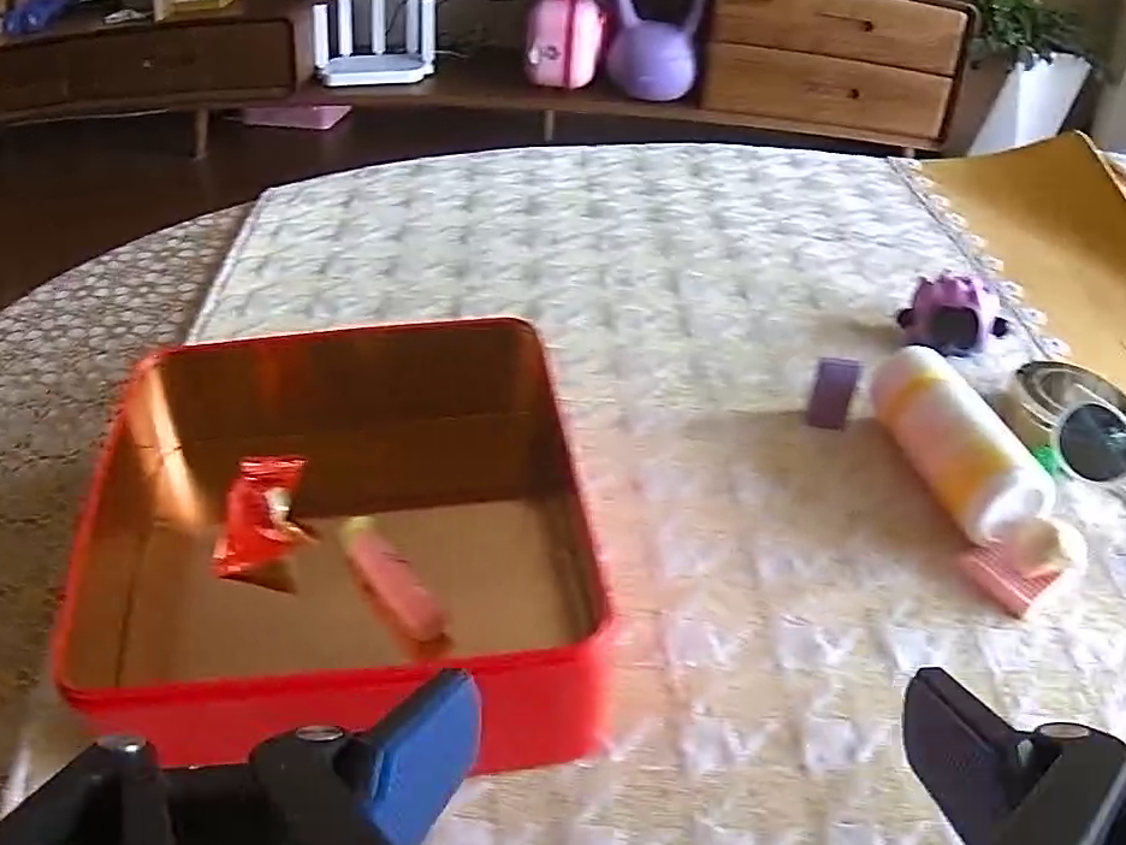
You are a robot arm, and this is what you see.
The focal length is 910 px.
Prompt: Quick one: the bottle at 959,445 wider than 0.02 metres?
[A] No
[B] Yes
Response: B

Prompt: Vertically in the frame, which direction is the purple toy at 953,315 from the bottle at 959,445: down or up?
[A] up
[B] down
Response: A

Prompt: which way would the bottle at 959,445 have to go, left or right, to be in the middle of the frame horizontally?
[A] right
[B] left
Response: B

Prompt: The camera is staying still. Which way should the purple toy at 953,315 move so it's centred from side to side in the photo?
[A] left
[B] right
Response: A

